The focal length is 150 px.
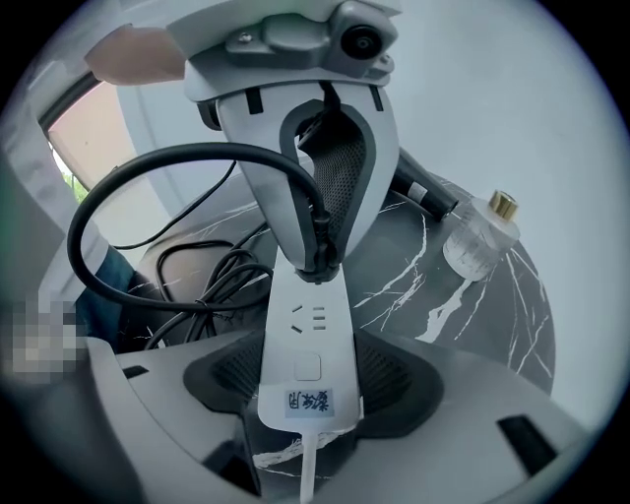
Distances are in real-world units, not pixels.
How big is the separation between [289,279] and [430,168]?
0.572 meters

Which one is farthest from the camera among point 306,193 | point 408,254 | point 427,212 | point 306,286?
point 427,212

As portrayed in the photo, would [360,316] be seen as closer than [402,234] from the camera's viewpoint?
Yes

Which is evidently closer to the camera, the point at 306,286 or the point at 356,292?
the point at 306,286

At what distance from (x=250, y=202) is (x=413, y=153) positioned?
0.543 metres

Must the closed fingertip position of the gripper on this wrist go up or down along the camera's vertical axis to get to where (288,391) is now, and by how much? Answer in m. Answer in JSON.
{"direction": "down", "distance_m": 0.022}

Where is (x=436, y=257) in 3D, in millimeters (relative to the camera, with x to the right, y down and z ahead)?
(151, 2, 149)

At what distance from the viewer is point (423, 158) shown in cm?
37.3

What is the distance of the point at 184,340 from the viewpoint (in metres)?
0.100

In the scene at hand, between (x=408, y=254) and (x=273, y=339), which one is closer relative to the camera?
(x=273, y=339)

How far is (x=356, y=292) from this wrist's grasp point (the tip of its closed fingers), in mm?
56

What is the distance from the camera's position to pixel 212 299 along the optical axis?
10.8 centimetres

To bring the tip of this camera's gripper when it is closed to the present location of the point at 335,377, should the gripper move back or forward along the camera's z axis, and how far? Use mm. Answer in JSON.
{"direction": "back", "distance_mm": 39}

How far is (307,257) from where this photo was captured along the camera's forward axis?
0.085 m

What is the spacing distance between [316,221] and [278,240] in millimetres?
23

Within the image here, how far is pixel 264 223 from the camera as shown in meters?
0.200

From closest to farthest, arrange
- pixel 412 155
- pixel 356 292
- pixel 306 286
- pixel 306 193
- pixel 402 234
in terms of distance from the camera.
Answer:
pixel 306 193 → pixel 306 286 → pixel 356 292 → pixel 402 234 → pixel 412 155

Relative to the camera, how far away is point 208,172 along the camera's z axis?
58.0 centimetres

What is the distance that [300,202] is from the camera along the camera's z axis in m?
0.070

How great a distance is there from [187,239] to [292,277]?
0.208 meters

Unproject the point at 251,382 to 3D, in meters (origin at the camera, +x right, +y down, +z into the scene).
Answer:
(-0.033, 0.069, 0.063)

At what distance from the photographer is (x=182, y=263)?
16.3cm

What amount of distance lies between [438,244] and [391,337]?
0.170 meters

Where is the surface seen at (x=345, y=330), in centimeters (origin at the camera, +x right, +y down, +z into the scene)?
(2.0, 4.7, 8.6)

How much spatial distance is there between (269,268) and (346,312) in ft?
0.284

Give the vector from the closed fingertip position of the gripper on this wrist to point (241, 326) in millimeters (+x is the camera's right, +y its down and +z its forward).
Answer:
(-53, 7, 5)

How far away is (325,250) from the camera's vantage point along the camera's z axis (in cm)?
9.1
